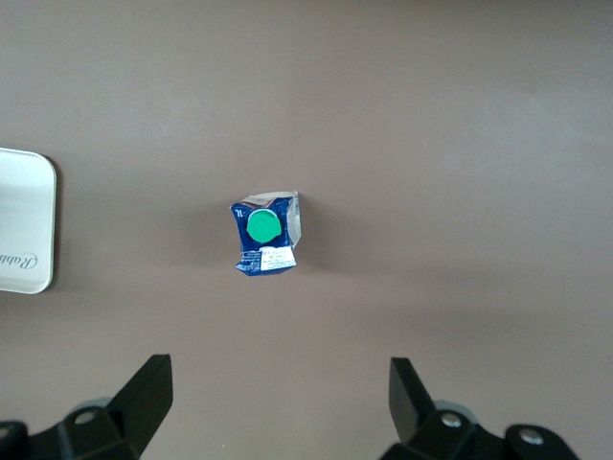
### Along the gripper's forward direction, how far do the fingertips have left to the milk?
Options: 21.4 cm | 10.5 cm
21.4 cm

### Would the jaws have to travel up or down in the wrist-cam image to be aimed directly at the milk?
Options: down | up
up

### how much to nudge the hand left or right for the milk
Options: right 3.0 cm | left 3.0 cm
left 3.0 cm

